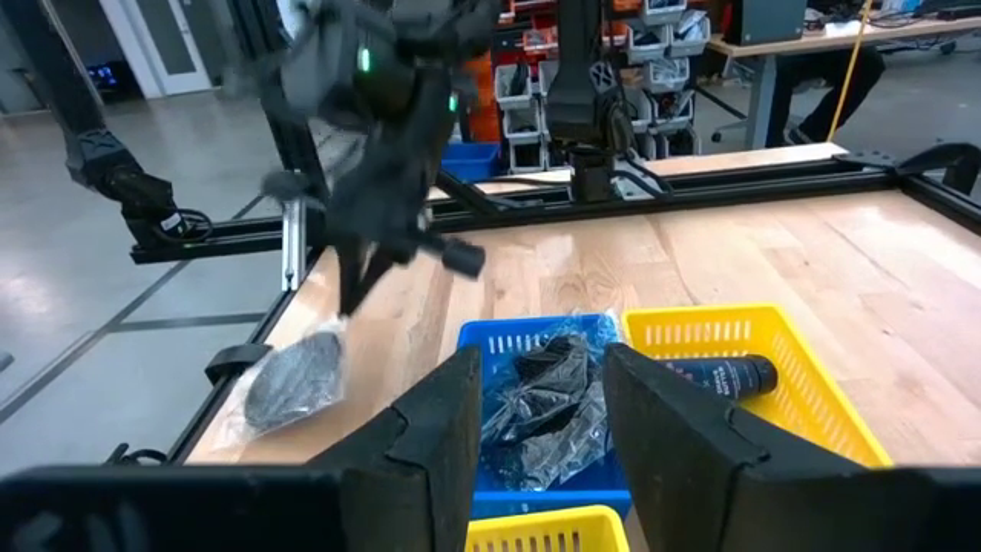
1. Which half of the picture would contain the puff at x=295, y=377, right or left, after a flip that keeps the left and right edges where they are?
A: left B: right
A
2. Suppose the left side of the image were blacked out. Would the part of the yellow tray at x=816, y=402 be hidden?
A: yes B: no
B
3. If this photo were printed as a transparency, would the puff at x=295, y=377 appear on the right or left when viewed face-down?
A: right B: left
A
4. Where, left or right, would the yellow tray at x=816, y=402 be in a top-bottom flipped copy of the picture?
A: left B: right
B
